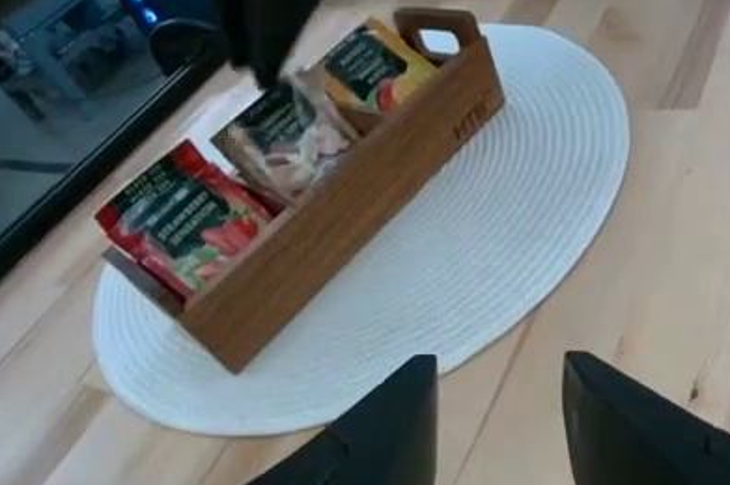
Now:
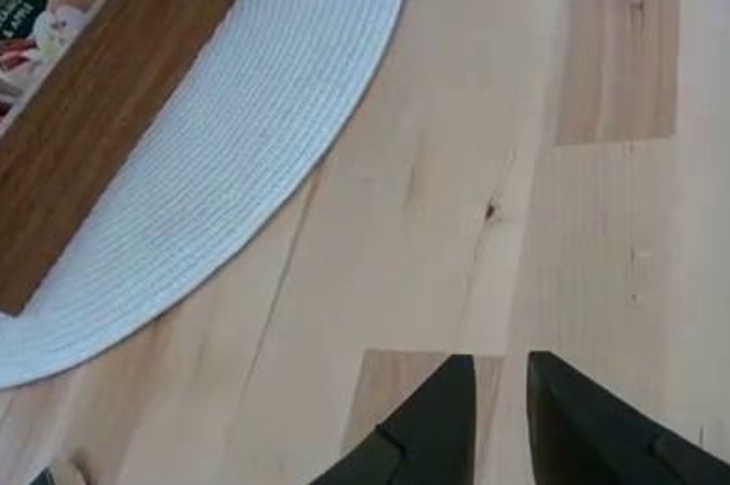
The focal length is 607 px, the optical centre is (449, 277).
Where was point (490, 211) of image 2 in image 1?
[694, 393]
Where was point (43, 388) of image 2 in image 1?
[254, 445]
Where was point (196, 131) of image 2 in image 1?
[418, 252]
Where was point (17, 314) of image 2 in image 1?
[237, 373]
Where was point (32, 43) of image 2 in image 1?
[296, 149]
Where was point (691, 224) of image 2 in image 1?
out of view
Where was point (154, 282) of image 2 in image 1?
[368, 377]
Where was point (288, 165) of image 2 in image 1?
[504, 304]
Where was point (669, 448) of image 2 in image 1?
on the gripper
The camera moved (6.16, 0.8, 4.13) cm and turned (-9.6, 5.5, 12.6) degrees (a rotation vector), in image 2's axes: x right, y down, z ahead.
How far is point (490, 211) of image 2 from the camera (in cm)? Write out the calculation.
Match in image 1: (694, 393)
Lens distortion: small
With the camera's turn undone = (694, 393) rotated by (9.6, -5.5, -12.6) degrees = (634, 241)
Parallax in x = 634 - 490 = 144 px
Pixels from centre = 634 - 449 = 185 px
Depth = (focal length × move right - pixels from centre × move ahead) / parallax = (607 × 6.16 - 185 × 4.13) / 144 = (3739.12 - 764.05) / 144 = 2975.07 / 144 = 20.7 cm
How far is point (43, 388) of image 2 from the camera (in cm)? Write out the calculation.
Match in image 1: (254, 445)
Lens distortion: small
With the camera's turn undone = (254, 445) rotated by (9.6, -5.5, -12.6) degrees = (227, 388)
Parallax in x = 227 - 43 = 184 px
Pixels from centre = 227 - 449 = -222 px
Depth = (focal length × move right - pixels from centre × move ahead) / parallax = (607 × 6.16 - (-222) × 4.13) / 184 = (3739.12 - (-916.86)) / 184 = 4655.98 / 184 = 25.3 cm
